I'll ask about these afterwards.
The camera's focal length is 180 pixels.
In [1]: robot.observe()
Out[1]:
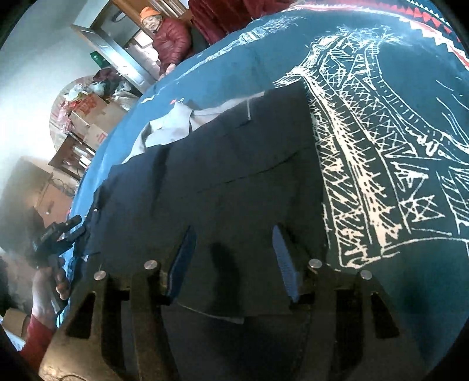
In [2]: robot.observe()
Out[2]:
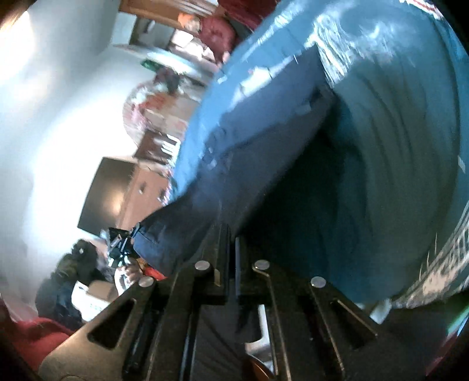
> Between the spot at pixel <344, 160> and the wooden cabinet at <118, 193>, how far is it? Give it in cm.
Around 185.1 centimeters.
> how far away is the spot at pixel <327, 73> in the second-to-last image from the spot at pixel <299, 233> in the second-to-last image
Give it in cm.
Around 16.3 centimeters.
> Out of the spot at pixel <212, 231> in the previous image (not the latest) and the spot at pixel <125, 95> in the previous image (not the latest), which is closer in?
The spot at pixel <212, 231> in the previous image (not the latest).
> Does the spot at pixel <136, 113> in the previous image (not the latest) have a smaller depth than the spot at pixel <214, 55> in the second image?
Yes.
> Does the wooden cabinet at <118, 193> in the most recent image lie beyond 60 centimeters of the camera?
Yes.
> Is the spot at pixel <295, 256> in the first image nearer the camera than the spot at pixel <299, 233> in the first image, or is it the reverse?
The spot at pixel <295, 256> in the first image.
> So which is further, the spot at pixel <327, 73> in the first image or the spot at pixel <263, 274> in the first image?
The spot at pixel <327, 73> in the first image.
